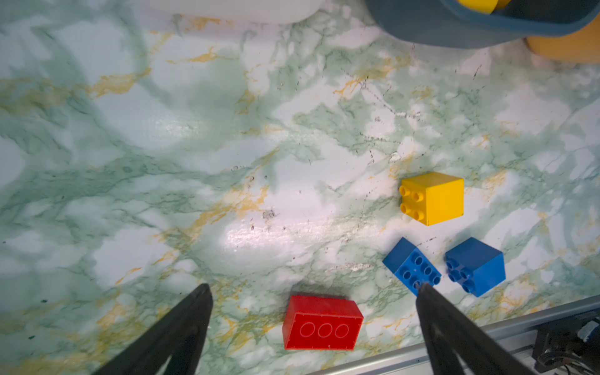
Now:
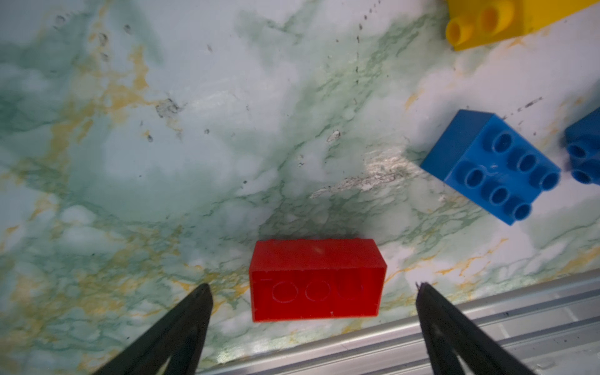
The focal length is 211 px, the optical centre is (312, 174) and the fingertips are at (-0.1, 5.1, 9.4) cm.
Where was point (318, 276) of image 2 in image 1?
[327, 320]
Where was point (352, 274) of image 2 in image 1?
[344, 321]
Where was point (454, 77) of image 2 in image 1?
[401, 222]
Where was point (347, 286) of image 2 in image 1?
[340, 328]
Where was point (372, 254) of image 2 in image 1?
[355, 309]
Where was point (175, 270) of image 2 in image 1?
[229, 310]
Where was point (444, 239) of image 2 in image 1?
[389, 304]
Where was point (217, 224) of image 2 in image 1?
[268, 281]
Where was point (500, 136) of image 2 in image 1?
[418, 257]
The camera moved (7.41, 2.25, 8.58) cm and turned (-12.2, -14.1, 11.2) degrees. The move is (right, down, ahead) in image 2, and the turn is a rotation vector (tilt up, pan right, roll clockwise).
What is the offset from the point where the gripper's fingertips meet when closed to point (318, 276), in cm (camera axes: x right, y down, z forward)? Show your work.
Match in image 1: (327, 320)
Lens distortion: small
Without the rotation = (327, 320) rotated by (12.2, 14.1, -11.2) degrees = (399, 258)
Shift in x = 399 - 318 = 81 px
Pixels from centre = 399 - 312 = 87 px
Depth = (focal length × move right - pixels from centre × move ahead) / shift = (211 × 7.41 - 87 × 8.58) / 81 = (1563.51 - 746.46) / 81 = 817.05 / 81 = 10.1 cm
Right of the camera ≈ 0.3 cm
Down from the camera ≈ 4.6 cm
Offset = (right, down, depth) - fingertips = (0.3, 4.6, 10.1) - (-0.1, 5.1, 9.4) = (0.4, -0.5, 0.7) cm
If I closed now, would that point be between the fingertips? maybe
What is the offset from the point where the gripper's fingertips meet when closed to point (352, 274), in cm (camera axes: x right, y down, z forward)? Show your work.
Match in image 1: (344, 321)
Lens distortion: small
Without the rotation = (344, 321) rotated by (12.2, 14.1, -11.2) degrees = (417, 258)
Shift in x = 417 - 352 = 65 px
Pixels from centre = 417 - 312 = 105 px
Depth = (focal length × move right - pixels from centre × move ahead) / shift = (211 × 7.41 - 105 × 8.58) / 65 = (1563.51 - 900.9) / 65 = 662.61 / 65 = 10.2 cm
Right of the camera ≈ 1.9 cm
Down from the camera ≈ 4.5 cm
Offset = (right, down, depth) - fingertips = (1.9, 4.5, 10.2) - (-0.1, 5.1, 9.4) = (2.0, -0.6, 0.8) cm
If I closed now, would that point be between the fingertips? maybe
